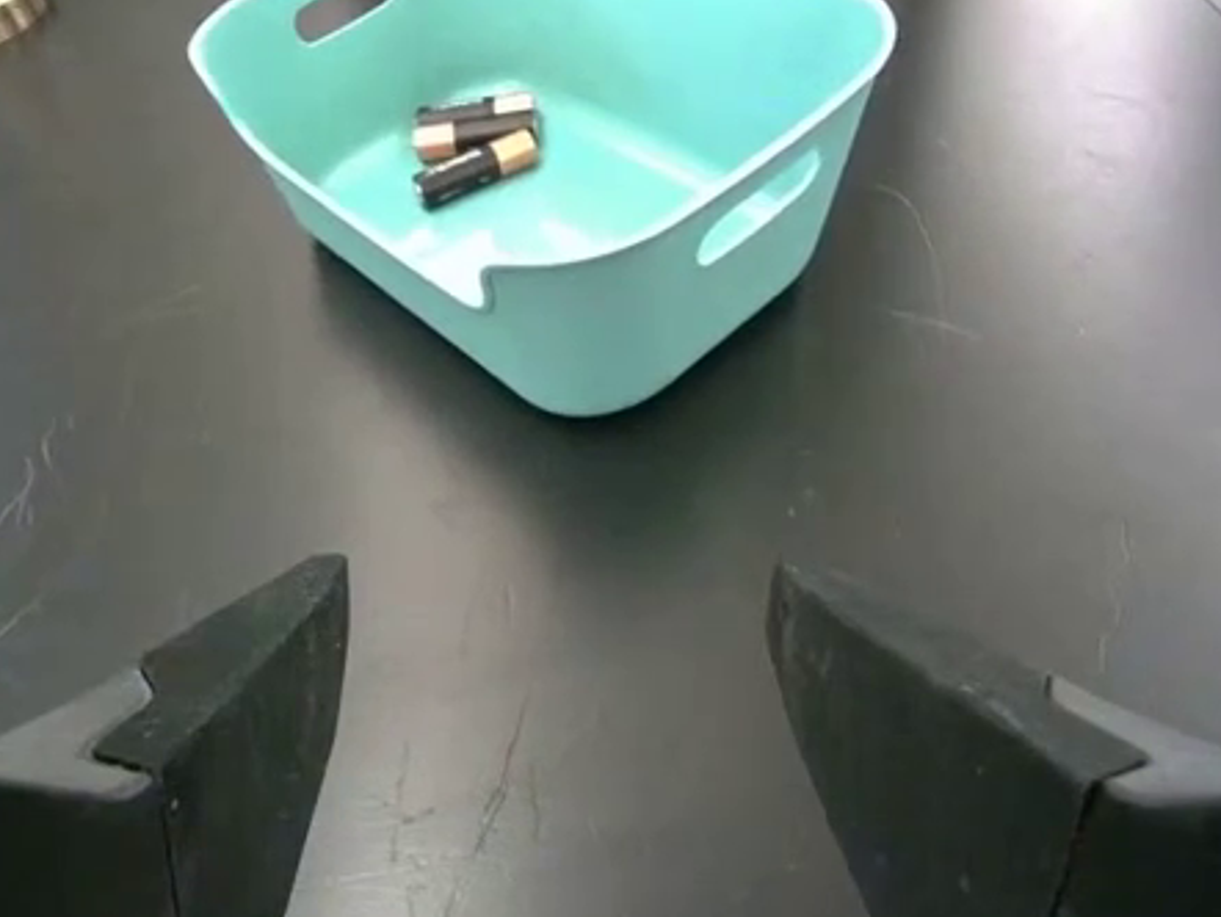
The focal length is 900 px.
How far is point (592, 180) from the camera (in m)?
0.388
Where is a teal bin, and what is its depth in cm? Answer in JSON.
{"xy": [697, 53], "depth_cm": 35.2}
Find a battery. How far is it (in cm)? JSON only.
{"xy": [487, 164], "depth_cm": 38.9}
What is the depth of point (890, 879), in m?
0.081
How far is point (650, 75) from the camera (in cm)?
37.6
